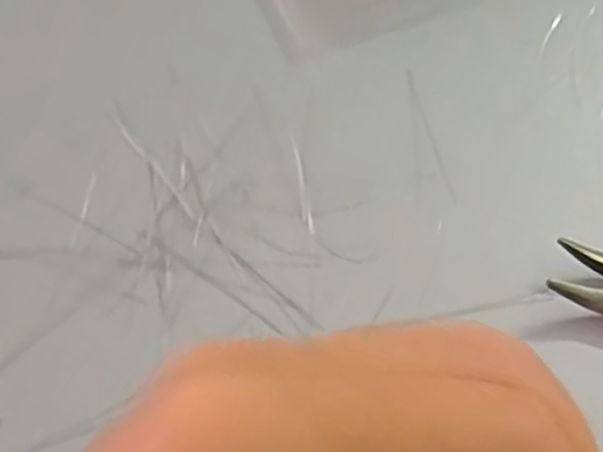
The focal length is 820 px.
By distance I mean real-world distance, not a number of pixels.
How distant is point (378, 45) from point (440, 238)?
0.256 feet

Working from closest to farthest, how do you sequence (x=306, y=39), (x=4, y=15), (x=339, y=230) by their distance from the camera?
(x=339, y=230) → (x=306, y=39) → (x=4, y=15)

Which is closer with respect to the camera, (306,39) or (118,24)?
(306,39)

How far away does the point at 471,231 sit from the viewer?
8.76 inches

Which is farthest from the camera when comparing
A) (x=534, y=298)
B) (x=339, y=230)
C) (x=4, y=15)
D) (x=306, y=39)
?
(x=4, y=15)

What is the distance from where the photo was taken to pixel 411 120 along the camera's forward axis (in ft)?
0.815

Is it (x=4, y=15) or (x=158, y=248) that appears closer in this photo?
(x=158, y=248)

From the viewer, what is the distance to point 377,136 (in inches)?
9.68

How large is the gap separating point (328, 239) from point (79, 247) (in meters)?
0.069

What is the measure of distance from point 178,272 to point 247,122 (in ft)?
0.173

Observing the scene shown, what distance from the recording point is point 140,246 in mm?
239

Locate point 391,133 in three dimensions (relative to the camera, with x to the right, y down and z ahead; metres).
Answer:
(0.028, -0.028, 0.246)

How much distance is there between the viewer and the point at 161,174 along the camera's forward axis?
250 millimetres

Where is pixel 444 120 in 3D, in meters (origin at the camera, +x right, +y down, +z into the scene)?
(0.045, -0.033, 0.249)

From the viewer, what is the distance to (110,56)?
0.593 m

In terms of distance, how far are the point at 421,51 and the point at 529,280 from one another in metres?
0.092

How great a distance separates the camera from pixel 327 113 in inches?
10.01

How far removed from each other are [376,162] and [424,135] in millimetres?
18

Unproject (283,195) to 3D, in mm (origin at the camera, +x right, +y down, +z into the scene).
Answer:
(-4, -9, 240)

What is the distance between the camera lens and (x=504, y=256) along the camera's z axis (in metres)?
0.217

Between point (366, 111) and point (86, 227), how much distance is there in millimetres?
87

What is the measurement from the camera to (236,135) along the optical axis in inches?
10.03
